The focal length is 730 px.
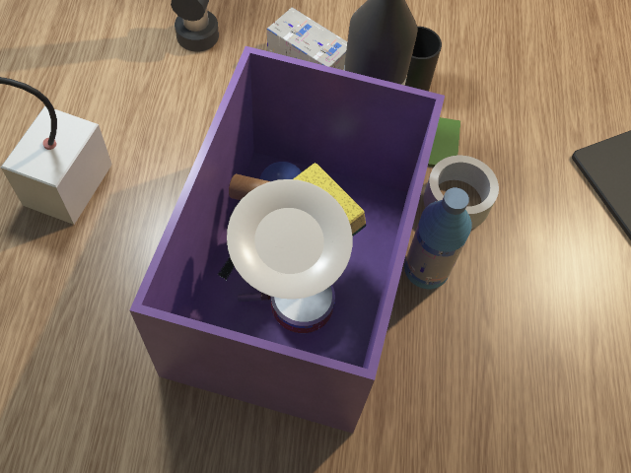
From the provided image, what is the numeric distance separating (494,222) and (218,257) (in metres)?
0.408

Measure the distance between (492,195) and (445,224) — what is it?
18.7cm

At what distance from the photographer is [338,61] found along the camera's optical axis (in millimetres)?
1130

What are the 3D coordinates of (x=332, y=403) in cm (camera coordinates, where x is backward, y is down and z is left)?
(-83.5, 19.1, -2.0)

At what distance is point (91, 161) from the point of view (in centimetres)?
102.3

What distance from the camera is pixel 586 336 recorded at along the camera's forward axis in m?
1.001

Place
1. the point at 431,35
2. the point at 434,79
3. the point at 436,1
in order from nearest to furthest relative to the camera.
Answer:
the point at 431,35 → the point at 434,79 → the point at 436,1

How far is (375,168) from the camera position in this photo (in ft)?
3.498

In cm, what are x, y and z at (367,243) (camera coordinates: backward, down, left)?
(-104.9, 1.1, -7.4)

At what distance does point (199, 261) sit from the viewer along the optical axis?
956mm

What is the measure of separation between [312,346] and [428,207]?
24.0 centimetres

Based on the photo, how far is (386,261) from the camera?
1037 millimetres

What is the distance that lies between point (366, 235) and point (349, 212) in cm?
17.8

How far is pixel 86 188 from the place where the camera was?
3.405ft

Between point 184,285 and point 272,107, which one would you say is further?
point 272,107

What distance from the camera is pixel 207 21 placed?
1185mm

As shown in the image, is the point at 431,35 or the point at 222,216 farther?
the point at 431,35
